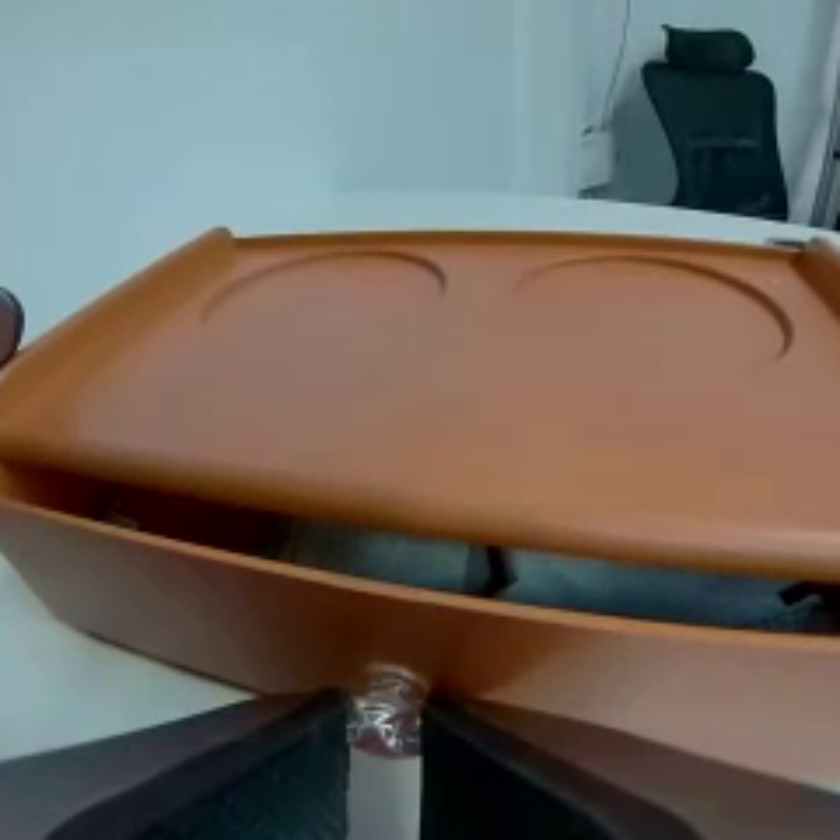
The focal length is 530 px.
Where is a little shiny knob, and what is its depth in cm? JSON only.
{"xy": [386, 708], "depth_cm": 8.7}
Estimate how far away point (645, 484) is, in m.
0.083
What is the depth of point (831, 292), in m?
0.128
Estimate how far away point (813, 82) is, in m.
1.423
